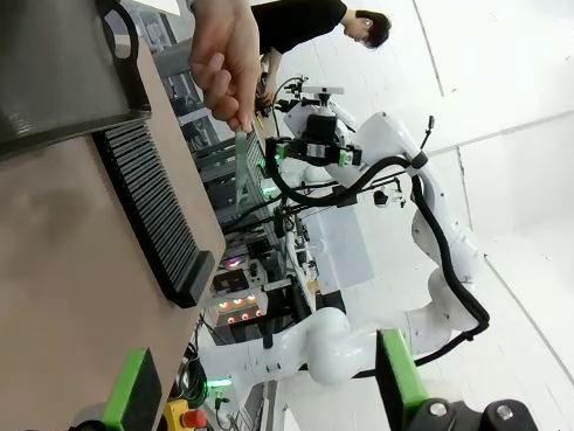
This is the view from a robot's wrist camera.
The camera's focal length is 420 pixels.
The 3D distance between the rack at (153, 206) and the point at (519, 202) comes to 16 feet.
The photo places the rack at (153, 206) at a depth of 2 feet.
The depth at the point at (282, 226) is 9 feet.
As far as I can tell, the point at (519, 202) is 15 feet from the camera.
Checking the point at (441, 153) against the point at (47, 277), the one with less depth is the point at (47, 277).
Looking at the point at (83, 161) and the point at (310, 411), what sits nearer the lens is the point at (83, 161).
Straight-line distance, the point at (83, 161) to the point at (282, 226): 7 feet.
